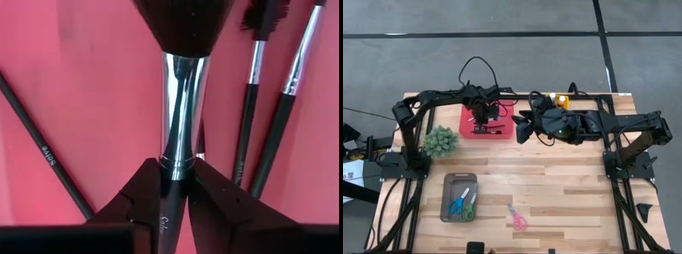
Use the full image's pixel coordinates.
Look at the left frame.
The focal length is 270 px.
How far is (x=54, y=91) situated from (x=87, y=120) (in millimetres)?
23

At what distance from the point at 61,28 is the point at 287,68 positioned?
11.4 centimetres

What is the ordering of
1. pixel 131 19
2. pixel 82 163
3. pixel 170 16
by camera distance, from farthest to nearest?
pixel 82 163 > pixel 131 19 > pixel 170 16

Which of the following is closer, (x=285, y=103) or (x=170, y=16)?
(x=170, y=16)

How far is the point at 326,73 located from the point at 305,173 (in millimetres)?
55

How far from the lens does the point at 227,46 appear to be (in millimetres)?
134

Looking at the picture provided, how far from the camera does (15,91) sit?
0.456 ft

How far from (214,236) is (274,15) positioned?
10.3 cm

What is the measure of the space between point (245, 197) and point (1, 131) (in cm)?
13.7

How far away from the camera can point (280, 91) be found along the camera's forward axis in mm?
140

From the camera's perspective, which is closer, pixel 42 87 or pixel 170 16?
pixel 170 16

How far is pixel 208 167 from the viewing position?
96mm

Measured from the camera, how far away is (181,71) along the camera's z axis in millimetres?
74

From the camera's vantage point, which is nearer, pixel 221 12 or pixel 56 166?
pixel 221 12

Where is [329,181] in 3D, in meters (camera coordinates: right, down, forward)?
(0.089, 0.031, 0.157)

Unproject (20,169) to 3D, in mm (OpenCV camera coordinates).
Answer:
(-87, 25, 152)

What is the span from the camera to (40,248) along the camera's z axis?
0.034 m

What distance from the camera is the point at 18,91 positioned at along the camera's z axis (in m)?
0.139

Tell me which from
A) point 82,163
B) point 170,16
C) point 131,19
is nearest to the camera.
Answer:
point 170,16

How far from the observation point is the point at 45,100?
0.141 meters

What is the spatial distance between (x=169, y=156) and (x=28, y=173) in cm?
10.8

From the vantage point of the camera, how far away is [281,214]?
66mm

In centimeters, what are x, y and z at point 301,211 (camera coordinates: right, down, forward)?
(7.6, 5.0, 16.2)
